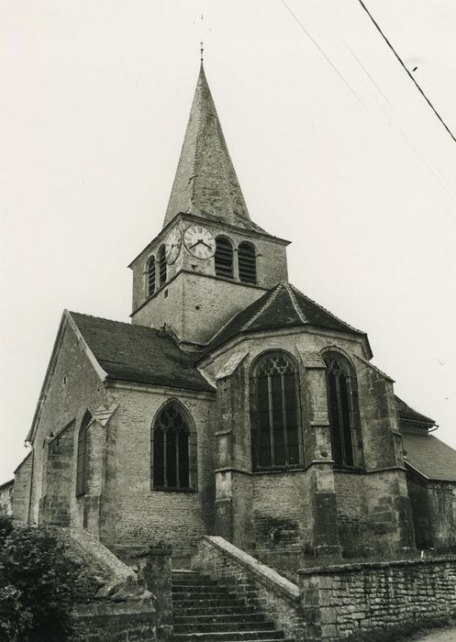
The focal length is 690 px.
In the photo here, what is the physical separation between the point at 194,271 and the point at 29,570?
20506 millimetres

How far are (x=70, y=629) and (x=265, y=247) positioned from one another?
79.5 feet

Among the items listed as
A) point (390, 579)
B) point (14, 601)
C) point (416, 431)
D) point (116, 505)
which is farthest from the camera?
point (416, 431)

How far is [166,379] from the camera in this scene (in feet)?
78.4

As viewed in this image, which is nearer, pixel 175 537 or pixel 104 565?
pixel 104 565

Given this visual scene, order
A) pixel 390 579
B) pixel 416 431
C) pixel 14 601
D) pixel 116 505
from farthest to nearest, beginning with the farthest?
pixel 416 431, pixel 116 505, pixel 390 579, pixel 14 601

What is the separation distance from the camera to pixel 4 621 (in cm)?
1015

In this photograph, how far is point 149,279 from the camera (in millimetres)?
34062

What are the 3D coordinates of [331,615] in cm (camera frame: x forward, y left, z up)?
(1389, -208, -593)

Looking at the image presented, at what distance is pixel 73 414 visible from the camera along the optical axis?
25.7 m

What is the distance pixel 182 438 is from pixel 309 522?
5.27m

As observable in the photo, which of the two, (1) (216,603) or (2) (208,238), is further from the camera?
(2) (208,238)

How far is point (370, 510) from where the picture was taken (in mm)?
22062

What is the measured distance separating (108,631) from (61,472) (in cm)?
1299

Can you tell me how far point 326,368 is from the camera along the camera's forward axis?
23016 millimetres

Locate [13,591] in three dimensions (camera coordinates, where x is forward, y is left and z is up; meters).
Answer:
(10.46, 3.25, -4.09)

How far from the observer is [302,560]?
66.5ft

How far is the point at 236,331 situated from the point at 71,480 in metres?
7.92

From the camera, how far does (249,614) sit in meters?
15.3

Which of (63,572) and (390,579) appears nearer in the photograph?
(63,572)

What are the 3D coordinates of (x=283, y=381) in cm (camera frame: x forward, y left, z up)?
(2333, -186, -206)

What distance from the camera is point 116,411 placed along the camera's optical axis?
22.4 metres

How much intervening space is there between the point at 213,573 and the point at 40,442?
13.6m
